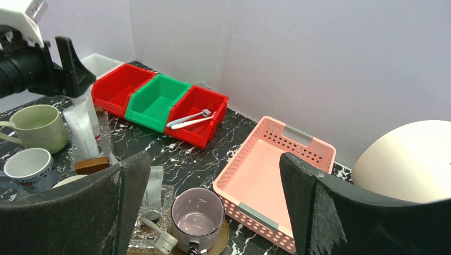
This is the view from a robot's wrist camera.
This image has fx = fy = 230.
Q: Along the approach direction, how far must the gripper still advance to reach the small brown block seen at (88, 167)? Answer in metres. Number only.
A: 0.152
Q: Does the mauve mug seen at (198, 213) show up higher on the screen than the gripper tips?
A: no
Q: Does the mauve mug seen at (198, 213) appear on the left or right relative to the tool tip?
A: left
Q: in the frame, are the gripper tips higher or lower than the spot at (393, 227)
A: higher
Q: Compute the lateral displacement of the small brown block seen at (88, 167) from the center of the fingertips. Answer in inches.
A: left 10.2
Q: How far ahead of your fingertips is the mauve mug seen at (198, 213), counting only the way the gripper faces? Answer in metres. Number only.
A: 0.079
